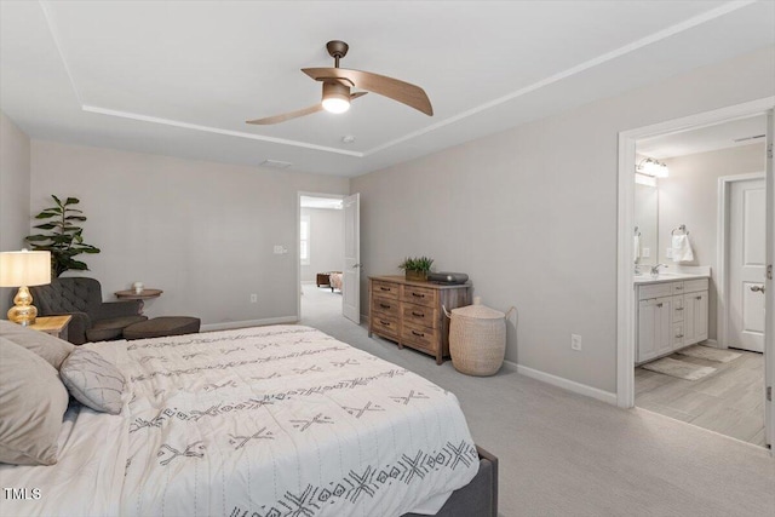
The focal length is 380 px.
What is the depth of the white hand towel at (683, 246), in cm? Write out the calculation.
Opposite edges: (683, 233), (683, 262)
Actual size ≈ 35.6 cm
Size in pixels = 262 - 233 = 29 px
Distance = focal length · actual size / size in pixels = 380 · 35.6 / 29 = 466.5 cm
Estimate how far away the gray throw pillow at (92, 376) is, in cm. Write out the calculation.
Opposite edges: (63, 360), (123, 405)
Actual size ≈ 27.8 cm
Size in pixels = √((123 - 63)² + (405 - 360)²) = 75 px
Distance = focal length · actual size / size in pixels = 380 · 27.8 / 75 = 140.9 cm
